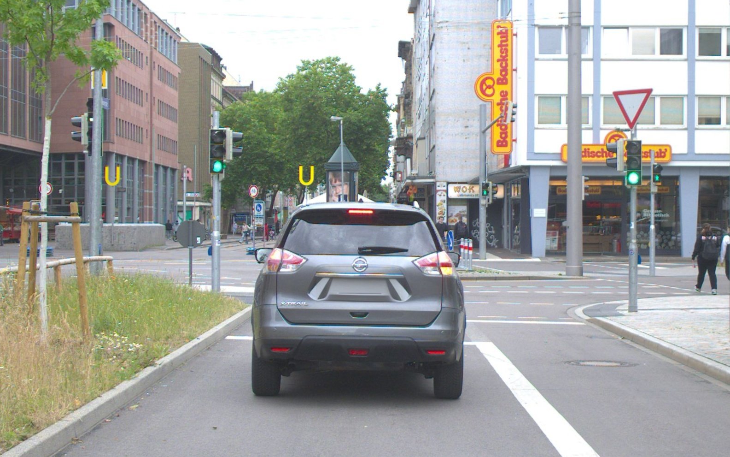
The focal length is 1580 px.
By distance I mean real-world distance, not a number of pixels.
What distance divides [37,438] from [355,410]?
3397 mm

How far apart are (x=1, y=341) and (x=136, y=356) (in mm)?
3865

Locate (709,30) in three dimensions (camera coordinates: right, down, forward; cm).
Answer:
(1411, -805, 6457)

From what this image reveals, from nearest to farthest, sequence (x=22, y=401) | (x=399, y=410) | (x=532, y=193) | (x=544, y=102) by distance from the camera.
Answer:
(x=22, y=401), (x=399, y=410), (x=544, y=102), (x=532, y=193)

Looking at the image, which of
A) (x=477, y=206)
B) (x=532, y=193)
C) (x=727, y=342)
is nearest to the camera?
(x=727, y=342)

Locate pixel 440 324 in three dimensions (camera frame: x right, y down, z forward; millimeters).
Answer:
(602, 755, 12520)

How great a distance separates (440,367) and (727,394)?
12.6 feet

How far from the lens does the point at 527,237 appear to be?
249 ft

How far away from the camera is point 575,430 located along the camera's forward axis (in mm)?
12027

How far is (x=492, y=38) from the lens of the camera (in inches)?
3112

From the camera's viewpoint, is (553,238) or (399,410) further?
(553,238)

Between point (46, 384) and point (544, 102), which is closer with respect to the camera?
point (46, 384)

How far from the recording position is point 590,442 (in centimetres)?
1132

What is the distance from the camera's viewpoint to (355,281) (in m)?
12.5

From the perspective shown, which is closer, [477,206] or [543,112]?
[543,112]

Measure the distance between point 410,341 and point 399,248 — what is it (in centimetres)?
120

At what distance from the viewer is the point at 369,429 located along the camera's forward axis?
11.9m

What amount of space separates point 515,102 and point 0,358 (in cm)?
5601

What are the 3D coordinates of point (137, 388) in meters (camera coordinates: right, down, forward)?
(-1.93, 1.34, 13.37)

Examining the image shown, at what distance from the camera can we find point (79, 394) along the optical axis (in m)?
11.8

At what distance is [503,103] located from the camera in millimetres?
66942

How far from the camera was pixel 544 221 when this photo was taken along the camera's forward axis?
65.0 m

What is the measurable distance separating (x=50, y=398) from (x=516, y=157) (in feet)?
195
